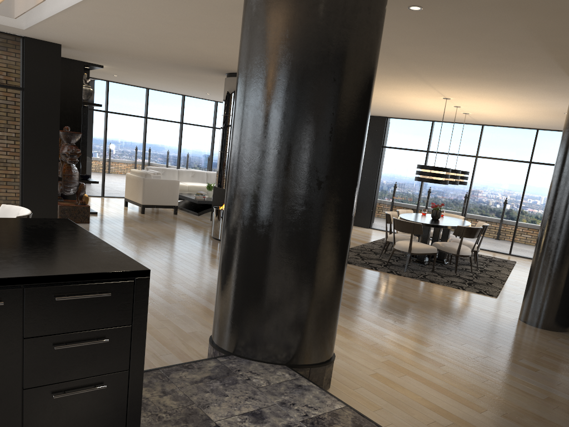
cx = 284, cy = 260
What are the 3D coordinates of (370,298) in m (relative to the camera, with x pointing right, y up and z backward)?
(1.05, -0.47, -5.98)

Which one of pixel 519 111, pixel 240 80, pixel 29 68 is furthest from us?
pixel 519 111

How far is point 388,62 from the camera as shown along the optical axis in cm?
558

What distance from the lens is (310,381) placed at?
308 centimetres

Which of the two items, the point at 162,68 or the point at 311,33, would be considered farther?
the point at 162,68

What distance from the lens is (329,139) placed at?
299 centimetres

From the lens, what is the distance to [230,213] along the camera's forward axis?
3.24 meters

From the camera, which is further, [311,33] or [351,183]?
[351,183]

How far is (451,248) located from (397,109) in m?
3.55

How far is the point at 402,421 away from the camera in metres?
3.18

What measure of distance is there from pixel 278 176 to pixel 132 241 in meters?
5.07

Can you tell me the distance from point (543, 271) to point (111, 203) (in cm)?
895

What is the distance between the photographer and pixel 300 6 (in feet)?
9.26

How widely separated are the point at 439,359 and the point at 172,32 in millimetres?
4415

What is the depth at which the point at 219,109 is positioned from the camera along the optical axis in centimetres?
1350

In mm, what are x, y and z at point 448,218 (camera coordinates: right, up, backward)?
(3092, 786, -9238)

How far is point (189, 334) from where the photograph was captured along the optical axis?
4181 mm

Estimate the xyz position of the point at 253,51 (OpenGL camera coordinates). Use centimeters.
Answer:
(-19, 127, -298)

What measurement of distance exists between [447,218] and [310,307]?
22.4ft

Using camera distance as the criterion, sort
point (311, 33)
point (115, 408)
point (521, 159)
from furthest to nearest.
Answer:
point (521, 159) > point (311, 33) > point (115, 408)

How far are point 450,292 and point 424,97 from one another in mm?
3272

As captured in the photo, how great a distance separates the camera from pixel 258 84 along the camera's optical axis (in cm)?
299
